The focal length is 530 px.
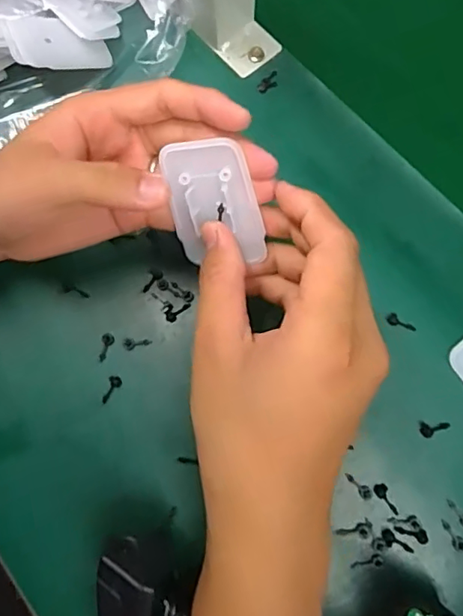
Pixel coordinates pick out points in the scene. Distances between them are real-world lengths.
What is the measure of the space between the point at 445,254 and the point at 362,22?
204mm

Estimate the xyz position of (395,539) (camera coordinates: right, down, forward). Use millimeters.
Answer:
(88, 120, 325)

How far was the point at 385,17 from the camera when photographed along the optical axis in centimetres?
38.9

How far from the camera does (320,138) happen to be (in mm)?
351

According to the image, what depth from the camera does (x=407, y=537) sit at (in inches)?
12.81

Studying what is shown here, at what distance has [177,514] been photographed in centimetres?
32.9

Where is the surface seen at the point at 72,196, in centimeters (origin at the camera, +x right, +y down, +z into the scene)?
(-7.1, -5.2, 22.6)

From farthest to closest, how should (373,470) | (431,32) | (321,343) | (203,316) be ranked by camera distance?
(431,32) > (373,470) > (203,316) > (321,343)

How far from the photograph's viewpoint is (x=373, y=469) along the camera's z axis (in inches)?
13.03

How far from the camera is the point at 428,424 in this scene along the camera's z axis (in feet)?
1.085

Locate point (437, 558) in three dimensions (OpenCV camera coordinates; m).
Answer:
(0.112, 0.130, 0.328)

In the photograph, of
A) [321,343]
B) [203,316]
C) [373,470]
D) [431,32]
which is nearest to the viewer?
[321,343]

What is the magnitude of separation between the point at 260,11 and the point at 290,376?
12.40 inches

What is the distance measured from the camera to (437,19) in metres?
0.385

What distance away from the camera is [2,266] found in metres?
0.337

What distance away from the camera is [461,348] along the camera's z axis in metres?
0.333

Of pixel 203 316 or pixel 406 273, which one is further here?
pixel 406 273

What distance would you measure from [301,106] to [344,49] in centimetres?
9.5

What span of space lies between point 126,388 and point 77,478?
0.186 ft

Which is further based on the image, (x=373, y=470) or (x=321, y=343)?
(x=373, y=470)

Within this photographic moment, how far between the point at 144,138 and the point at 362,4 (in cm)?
25.7

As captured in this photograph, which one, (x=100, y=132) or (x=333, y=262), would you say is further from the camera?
(x=100, y=132)

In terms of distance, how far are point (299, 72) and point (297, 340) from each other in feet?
0.773
